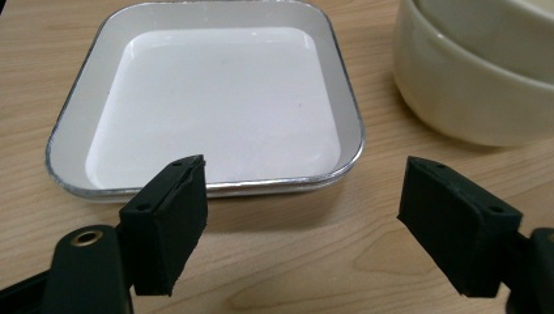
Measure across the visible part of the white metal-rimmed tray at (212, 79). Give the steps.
Physical size ≈ 15.3 cm
Opposite edges: (64, 105), (350, 91)
Size in pixels = √((350 - 64)² + (105 - 91)²) = 286 px
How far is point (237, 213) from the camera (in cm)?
14.3
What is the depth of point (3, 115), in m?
0.171
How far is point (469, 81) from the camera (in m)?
0.124
